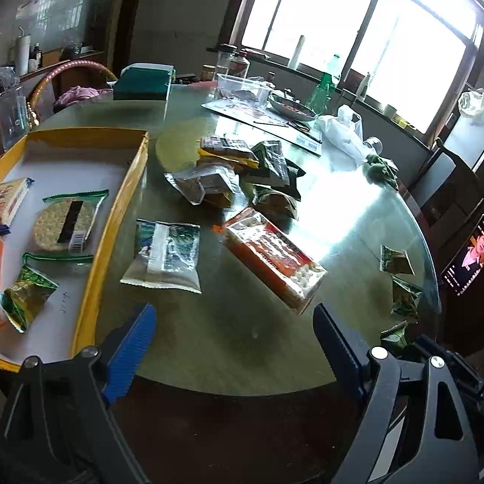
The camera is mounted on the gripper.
Tip to tip, the orange soda-cracker pack at x=253, y=239 measures about 4.4 inches.
The distance separating the orange soda-cracker pack at x=253, y=239 and the yellow-rimmed tray at x=67, y=160 is roughly 11.1 inches.
Relative to the camera, the yellow-rimmed tray at x=67, y=160 sits at a depth of 9.7 inches.
